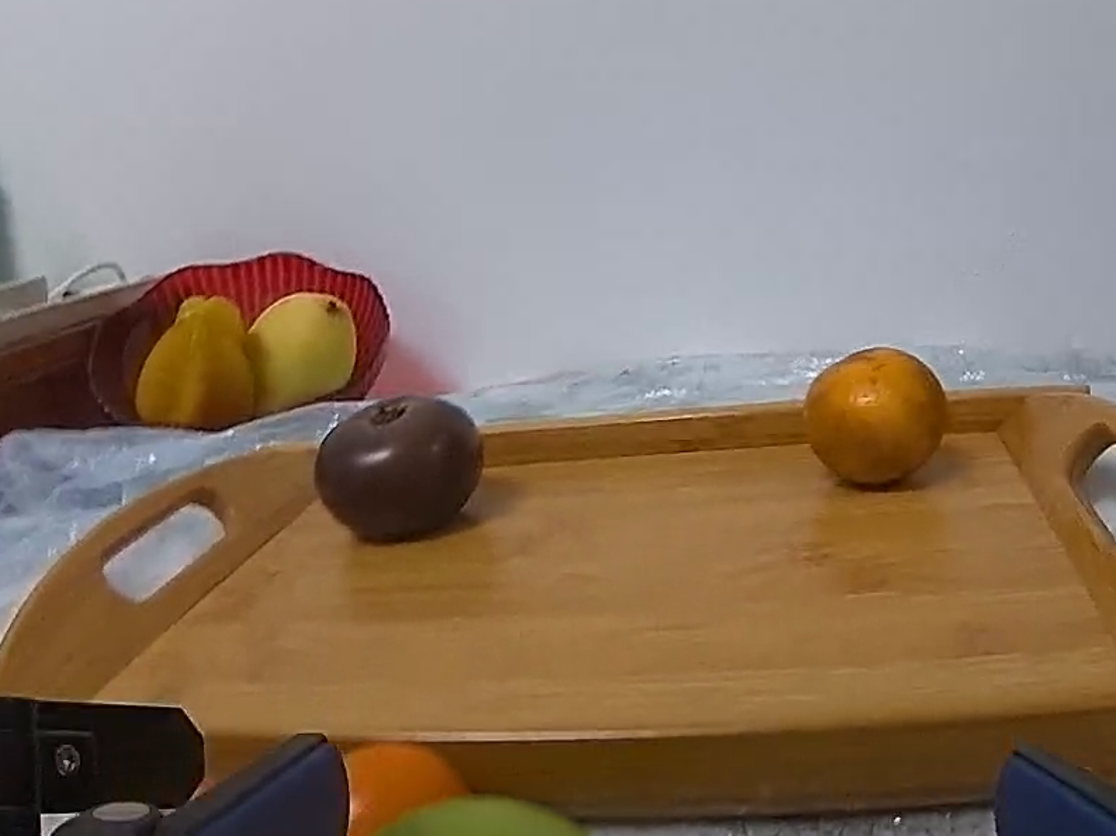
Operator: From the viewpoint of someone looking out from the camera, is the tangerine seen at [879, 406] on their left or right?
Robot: right
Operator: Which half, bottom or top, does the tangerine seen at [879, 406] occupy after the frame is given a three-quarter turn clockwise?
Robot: top
